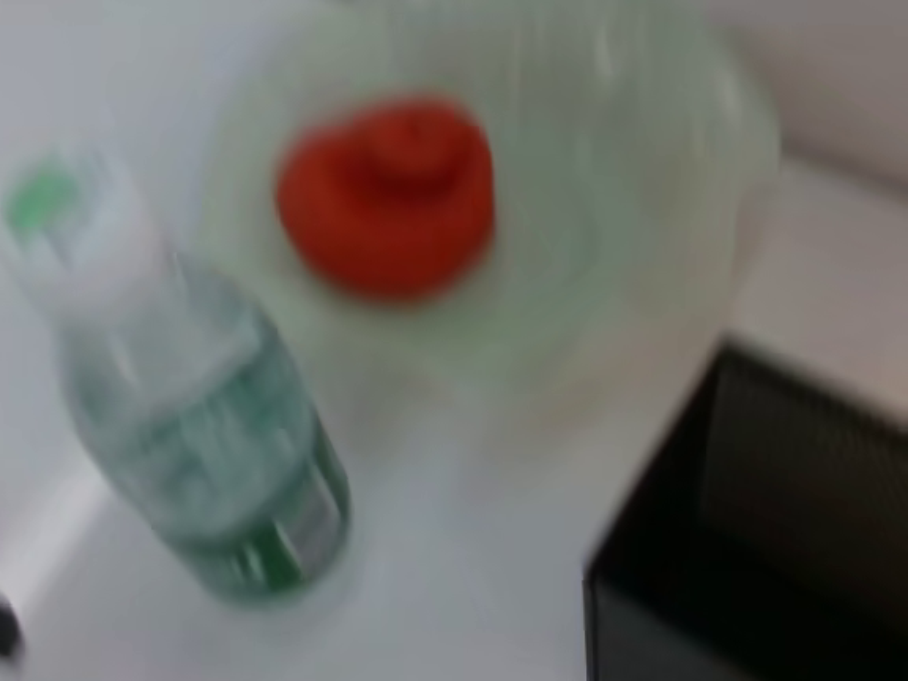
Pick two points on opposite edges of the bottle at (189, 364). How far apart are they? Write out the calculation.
True size ≈ 5.6 cm
Edges: (76, 426), (270, 321)
Apparent size = sqrt((270 - 76)^2 + (426 - 321)^2) = 221 px
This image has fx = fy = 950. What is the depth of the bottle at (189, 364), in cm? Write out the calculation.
Depth = focal length * true size / apparent size = 950 * 5.6 / 221 = 24.1 cm
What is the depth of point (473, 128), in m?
0.39
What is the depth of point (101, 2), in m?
0.57
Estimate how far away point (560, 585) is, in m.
0.33
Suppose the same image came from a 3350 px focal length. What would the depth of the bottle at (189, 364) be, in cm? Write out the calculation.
Depth = focal length * true size / apparent size = 3350 * 5.6 / 221 = 84.9 cm
